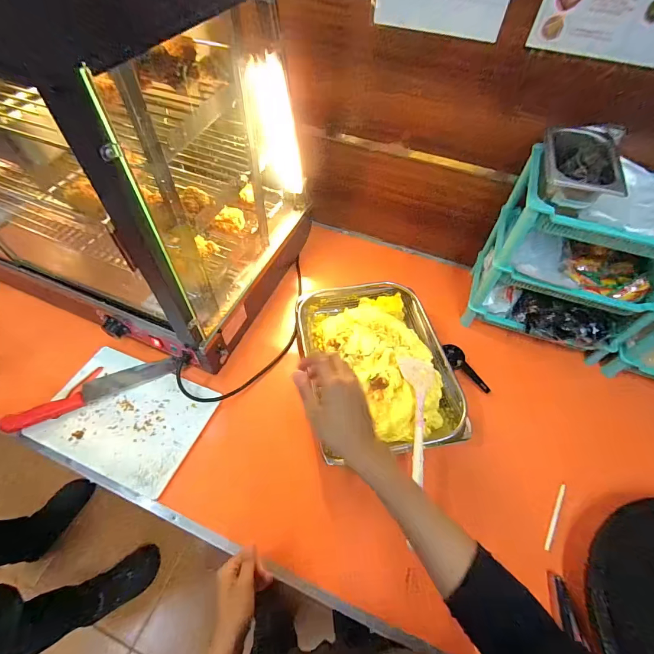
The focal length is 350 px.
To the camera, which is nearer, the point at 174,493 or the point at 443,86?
the point at 174,493

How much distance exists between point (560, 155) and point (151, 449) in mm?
886

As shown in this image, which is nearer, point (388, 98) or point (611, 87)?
point (611, 87)

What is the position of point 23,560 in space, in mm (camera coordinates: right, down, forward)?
(-1052, 810, 1204)

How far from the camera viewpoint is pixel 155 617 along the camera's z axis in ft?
3.91

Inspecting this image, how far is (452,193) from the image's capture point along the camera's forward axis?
84.8 centimetres

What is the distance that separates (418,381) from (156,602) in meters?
1.28

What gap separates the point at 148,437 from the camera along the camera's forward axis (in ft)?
2.10

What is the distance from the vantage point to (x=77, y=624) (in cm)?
104.4

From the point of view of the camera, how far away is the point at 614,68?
54.4cm

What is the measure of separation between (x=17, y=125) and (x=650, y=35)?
93.7 centimetres

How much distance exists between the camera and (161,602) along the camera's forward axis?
1.22m

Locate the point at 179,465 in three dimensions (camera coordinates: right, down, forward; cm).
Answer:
(-26.1, 24.5, 61.4)

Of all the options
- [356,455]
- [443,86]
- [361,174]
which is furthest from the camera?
[361,174]

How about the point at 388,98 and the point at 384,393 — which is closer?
the point at 384,393

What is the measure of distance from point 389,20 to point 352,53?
0.12 metres

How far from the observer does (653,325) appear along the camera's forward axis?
0.65 m

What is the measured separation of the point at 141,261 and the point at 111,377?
1.202 feet

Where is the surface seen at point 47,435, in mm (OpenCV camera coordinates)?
(-507, 196, 628)

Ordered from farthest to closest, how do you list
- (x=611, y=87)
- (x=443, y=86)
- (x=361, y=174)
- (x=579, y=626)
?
(x=361, y=174) → (x=443, y=86) → (x=611, y=87) → (x=579, y=626)

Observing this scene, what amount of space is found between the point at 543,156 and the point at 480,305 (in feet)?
1.00

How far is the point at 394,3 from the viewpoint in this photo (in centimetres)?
59.2

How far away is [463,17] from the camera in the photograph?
569 mm
